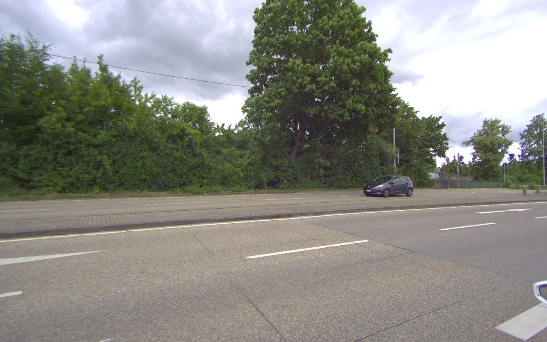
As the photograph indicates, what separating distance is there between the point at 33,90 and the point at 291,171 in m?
16.7

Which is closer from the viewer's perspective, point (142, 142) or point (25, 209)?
point (25, 209)

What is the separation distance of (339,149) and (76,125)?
749 inches

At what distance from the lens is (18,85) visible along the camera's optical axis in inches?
532

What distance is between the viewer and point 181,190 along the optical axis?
17.3 m

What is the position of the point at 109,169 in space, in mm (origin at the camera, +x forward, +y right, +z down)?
(15309, -9080, -188)

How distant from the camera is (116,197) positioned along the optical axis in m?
14.1

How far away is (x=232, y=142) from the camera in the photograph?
21.9m

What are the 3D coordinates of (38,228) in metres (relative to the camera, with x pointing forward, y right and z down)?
(6.19, -5.23, 1.18)

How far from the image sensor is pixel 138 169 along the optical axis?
16090 mm

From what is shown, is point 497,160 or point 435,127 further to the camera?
point 497,160

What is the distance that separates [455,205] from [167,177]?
50.8 ft

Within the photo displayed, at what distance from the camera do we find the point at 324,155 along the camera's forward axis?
24.5m

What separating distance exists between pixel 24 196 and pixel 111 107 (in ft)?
20.1

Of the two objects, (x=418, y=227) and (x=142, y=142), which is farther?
(x=142, y=142)

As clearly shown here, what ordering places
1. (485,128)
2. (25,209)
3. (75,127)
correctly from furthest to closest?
(485,128)
(75,127)
(25,209)

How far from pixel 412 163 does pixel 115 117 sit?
2800cm

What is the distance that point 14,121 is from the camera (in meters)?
14.2

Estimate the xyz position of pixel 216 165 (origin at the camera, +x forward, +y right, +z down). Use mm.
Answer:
(18871, -3957, -473)

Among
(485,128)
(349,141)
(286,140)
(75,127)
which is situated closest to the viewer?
(75,127)

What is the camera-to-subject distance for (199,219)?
315 inches

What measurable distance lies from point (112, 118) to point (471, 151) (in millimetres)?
48077

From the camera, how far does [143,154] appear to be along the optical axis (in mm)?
16092
